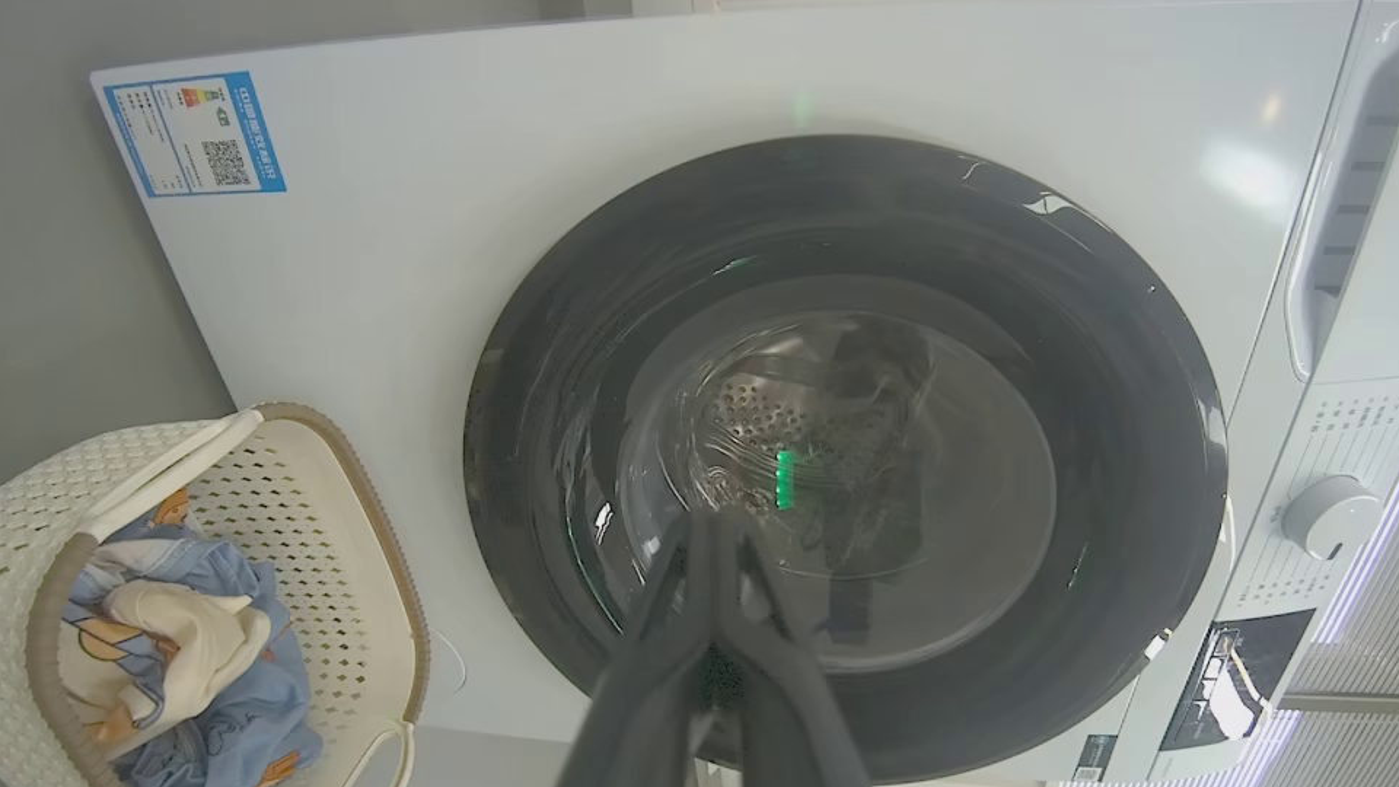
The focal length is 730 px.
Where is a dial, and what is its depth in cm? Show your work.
Location: (1323, 516)
Opposite edges: (1303, 549), (1360, 482)
Apparent size = √((1360 − 1303)² + (549 − 482)²) = 88 px
True size ≈ 5.1 cm
Distance = focal length × true size / apparent size = 730 × 5.1 / 88 = 42.3 cm
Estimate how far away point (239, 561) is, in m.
0.44
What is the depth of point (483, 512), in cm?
49.0
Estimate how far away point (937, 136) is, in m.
0.37
